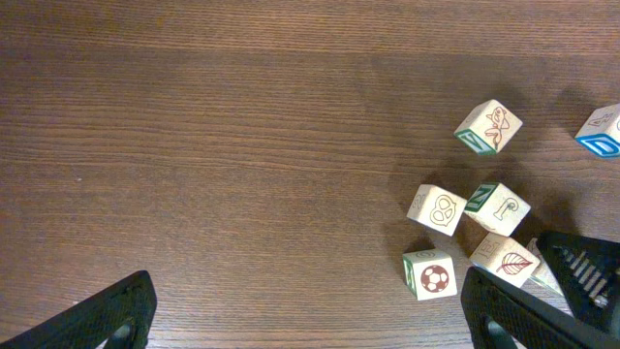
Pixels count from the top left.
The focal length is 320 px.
- How far must the arm move sideways so the gripper is aligned with the beige block at pixel x=436, y=209? Roughly is fine.
- Right: 10 cm
- Distance the end effector must still advance to draw even with the beige block at pixel x=436, y=209? Roughly is fine.
- Approximately 13 cm
